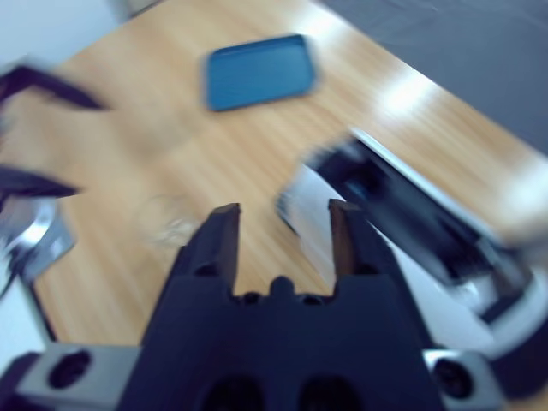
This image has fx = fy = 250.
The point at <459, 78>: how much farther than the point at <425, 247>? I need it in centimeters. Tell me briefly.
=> 122.4 cm more distance.
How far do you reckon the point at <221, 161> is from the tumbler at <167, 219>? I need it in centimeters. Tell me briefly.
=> Straight line: 14.4 cm.
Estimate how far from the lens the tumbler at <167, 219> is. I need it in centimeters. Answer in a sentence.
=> The depth is 45.0 cm.
